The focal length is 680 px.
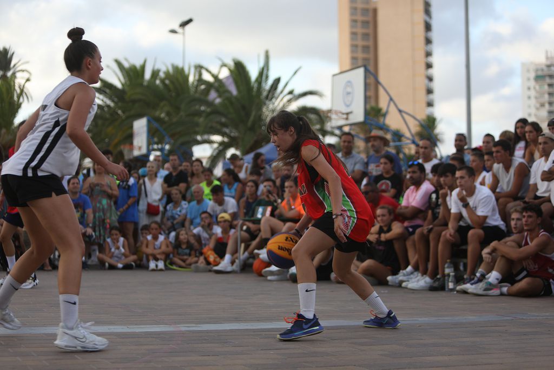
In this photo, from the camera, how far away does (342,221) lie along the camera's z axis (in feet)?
17.7

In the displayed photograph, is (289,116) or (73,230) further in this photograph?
(289,116)

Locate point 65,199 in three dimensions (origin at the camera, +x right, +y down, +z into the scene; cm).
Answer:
(-147, 10, 474)

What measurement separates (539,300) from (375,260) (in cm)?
291

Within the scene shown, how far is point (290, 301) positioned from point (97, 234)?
7.56 meters

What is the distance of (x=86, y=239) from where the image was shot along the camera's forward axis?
1446 cm

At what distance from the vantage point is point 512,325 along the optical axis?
616 centimetres

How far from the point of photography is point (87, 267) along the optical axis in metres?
14.9

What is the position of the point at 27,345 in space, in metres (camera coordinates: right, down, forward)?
(-1.78, 1.14, 4.88)

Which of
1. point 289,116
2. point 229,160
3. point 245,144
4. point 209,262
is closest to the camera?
point 289,116

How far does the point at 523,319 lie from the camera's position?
6.62m

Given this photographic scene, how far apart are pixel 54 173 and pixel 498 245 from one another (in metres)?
6.24

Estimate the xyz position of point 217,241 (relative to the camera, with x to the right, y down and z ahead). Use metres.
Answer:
(-1.26, 1.20, 14.43)

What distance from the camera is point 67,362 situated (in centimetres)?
427

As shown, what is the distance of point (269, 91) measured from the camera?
95.8 feet

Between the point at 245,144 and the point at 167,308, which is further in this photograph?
the point at 245,144

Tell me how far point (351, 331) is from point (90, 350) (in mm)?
2221

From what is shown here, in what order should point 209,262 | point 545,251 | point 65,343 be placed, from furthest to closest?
point 209,262, point 545,251, point 65,343

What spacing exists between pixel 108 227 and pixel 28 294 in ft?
20.4

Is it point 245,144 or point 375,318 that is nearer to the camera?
point 375,318

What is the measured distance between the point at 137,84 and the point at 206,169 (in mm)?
18110

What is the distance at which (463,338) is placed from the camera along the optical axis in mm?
5359

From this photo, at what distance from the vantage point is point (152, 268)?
14680 millimetres
